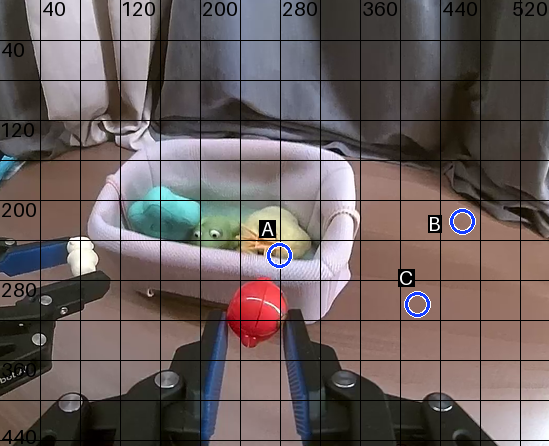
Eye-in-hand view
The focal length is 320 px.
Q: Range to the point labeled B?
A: 39.7cm
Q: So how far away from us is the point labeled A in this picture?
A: 25.9cm
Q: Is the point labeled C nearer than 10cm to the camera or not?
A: nope
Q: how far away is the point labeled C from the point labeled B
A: 17.1cm
